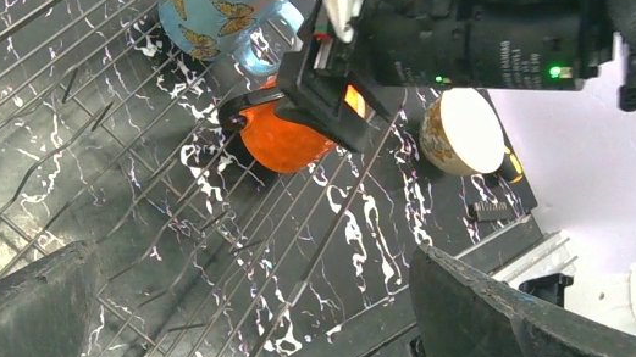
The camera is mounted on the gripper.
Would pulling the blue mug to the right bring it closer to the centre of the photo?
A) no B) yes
B
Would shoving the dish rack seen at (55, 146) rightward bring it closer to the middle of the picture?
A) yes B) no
A
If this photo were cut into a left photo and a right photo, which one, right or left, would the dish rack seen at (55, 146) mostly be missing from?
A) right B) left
A
